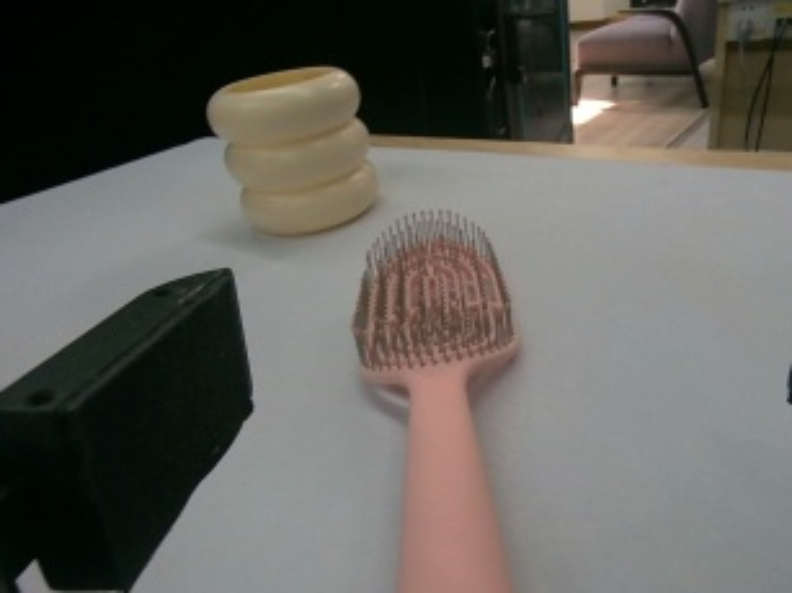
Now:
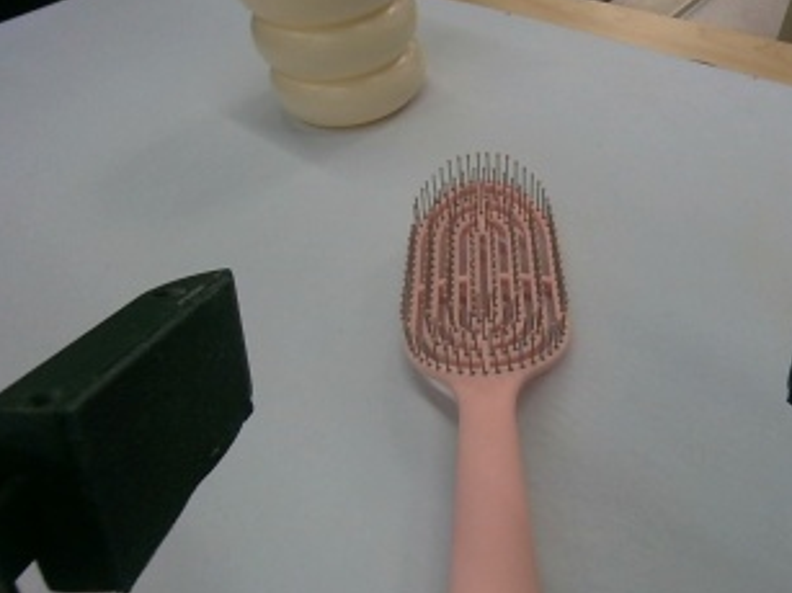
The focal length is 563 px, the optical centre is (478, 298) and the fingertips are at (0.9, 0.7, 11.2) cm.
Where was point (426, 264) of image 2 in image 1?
[380, 303]
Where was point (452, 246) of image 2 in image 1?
[403, 289]
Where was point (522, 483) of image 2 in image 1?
[478, 455]
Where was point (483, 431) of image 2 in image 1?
[434, 409]
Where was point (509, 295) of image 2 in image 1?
[458, 316]
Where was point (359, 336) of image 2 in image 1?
[315, 372]
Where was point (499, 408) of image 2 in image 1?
[450, 388]
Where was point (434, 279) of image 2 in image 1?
[387, 314]
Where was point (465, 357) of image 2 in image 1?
[416, 358]
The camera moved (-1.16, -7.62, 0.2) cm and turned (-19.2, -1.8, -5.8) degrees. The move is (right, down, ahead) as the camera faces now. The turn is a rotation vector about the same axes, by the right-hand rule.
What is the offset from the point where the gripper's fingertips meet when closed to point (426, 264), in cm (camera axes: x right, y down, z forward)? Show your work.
In image 1: (380, 303)
Lens distortion: small
With the camera's turn undone = (380, 303) rotated by (19.2, 1.8, 5.8) degrees = (403, 98)
Disparity in y = 98 - 264 = -166 px
Pixels from centre = 98 - 298 = -200 px
Depth = (focal length * move down - pixels from centre * move ahead) / disparity = (563 * (-7.62) - (-200) * 0.2) / (-166) = (-4290.06 - (-40)) / (-166) = -4250.06 / (-166) = 25.6 cm
Right of the camera = (x - centre x) * depth / focal length = (426 - 478) * 25.6 / 563 = -2.4 cm
Down from the camera = (y - centre y) * depth / focal length = (264 - 298) * 25.6 / 563 = -1.5 cm
Offset = (right, down, depth) - fingertips = (-2.4, -1.5, 25.6) - (0.9, 0.7, 11.2) = (-3.3, -2.2, 14.4) cm
Between the fingers? no
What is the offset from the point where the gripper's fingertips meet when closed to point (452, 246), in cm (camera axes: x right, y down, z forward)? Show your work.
In image 1: (403, 289)
Lens distortion: small
With the camera's turn undone = (403, 289) rotated by (19.2, 1.8, 5.8) degrees = (428, 85)
Disparity in y = 85 - 246 = -161 px
Pixels from centre = 85 - 298 = -213 px
Depth = (focal length * move down - pixels from centre * move ahead) / disparity = (563 * (-7.62) - (-213) * 0.2) / (-161) = (-4290.06 - (-42.6)) / (-161) = -4247.46 / (-161) = 26.4 cm
Right of the camera = (x - centre x) * depth / focal length = (452 - 478) * 26.4 / 563 = -1.2 cm
Down from the camera = (y - centre y) * depth / focal length = (246 - 298) * 26.4 / 563 = -2.4 cm
Offset = (right, down, depth) - fingertips = (-1.2, -2.4, 26.4) - (0.9, 0.7, 11.2) = (-2.1, -3.1, 15.2) cm
Between the fingers? no
